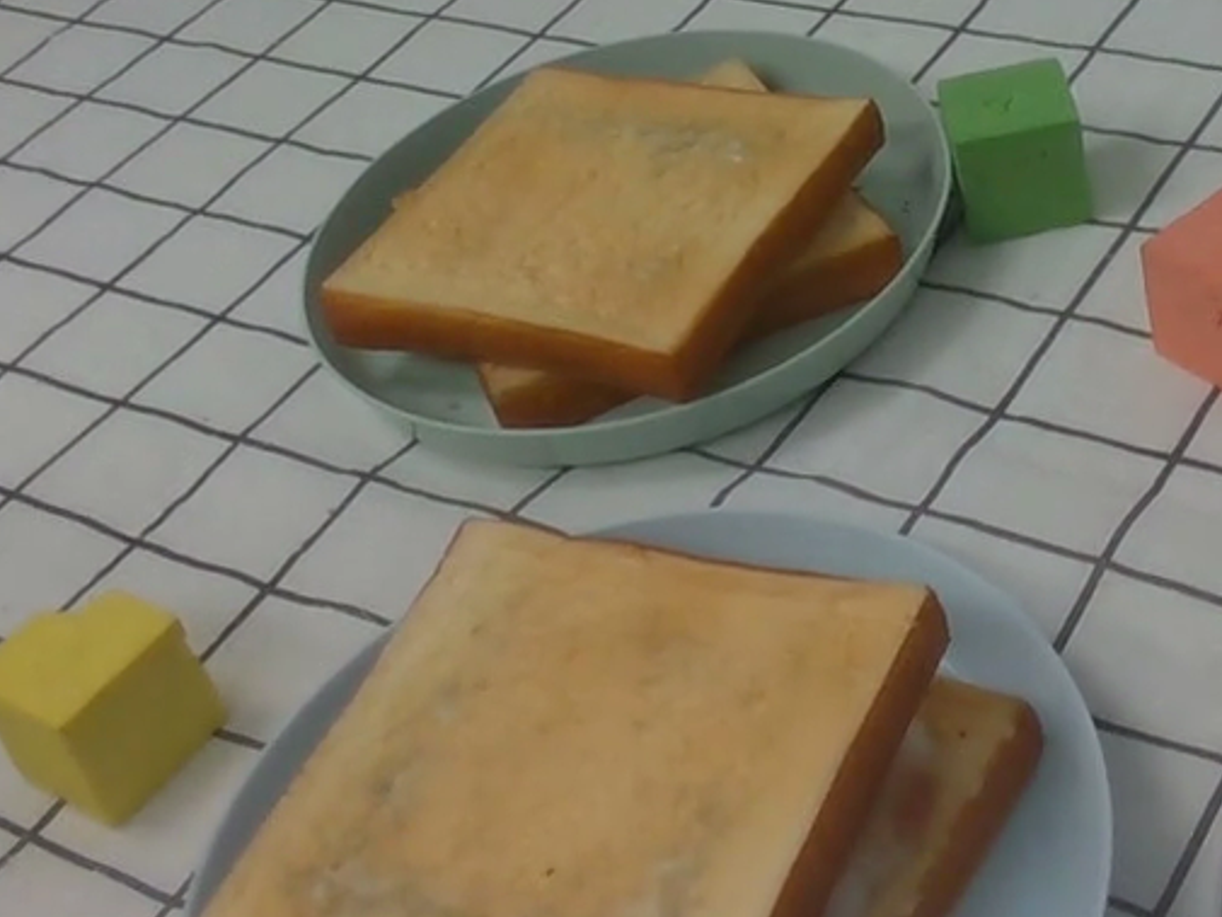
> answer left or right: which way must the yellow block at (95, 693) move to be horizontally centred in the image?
right
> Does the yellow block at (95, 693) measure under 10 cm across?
yes
